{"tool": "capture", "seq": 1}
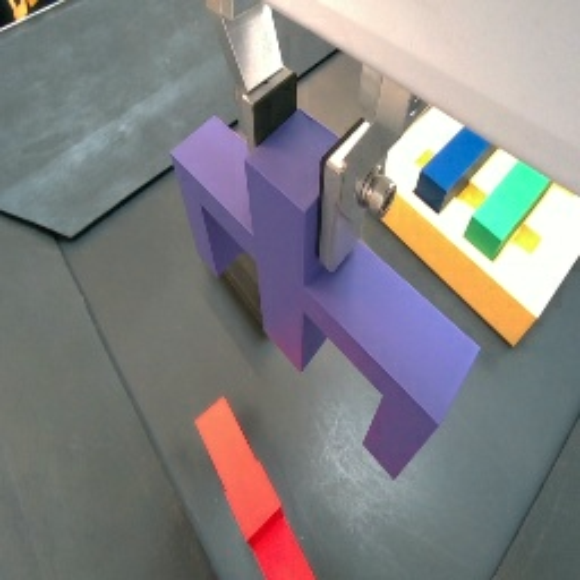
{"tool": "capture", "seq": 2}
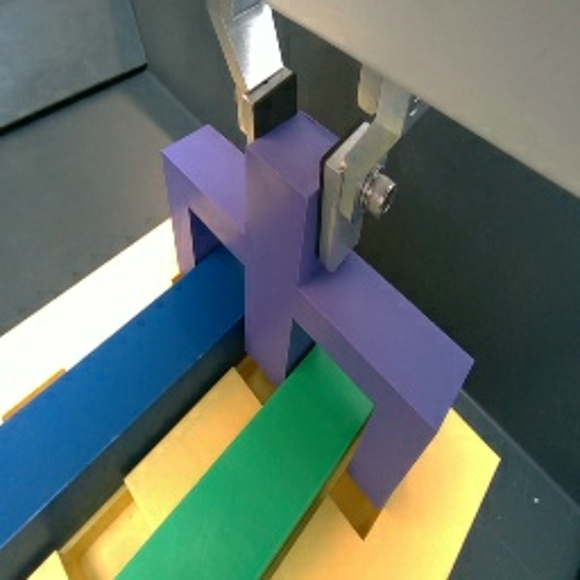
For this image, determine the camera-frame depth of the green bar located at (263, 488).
about 14.8 cm

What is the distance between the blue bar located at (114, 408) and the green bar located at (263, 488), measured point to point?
about 7.1 cm

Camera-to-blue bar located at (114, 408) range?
about 15.6 cm

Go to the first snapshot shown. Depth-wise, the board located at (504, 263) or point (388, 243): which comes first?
the board located at (504, 263)

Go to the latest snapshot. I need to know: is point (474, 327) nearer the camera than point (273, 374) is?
no

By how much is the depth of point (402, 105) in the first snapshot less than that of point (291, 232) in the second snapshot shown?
3.0 cm

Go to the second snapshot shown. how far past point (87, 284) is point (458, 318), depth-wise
about 4.0 cm

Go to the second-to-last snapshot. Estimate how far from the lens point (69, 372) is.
about 36.9 cm

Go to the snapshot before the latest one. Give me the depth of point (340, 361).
about 40.5 cm

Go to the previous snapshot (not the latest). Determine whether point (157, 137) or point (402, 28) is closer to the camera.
point (402, 28)

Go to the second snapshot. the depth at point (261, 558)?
about 13.6 cm

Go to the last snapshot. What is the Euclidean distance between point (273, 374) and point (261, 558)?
about 6.8 cm

